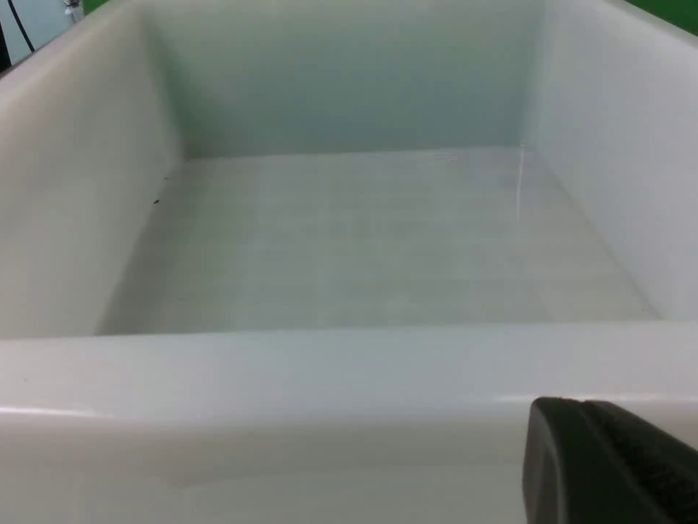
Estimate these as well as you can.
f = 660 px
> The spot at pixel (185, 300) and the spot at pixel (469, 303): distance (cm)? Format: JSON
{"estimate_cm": 18}
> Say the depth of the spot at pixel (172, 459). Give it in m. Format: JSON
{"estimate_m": 0.15}
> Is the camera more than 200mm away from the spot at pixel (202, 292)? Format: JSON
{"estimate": true}
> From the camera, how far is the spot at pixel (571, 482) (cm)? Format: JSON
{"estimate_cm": 9}
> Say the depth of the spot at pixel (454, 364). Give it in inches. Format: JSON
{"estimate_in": 6}
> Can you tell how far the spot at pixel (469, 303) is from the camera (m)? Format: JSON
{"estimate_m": 0.41}
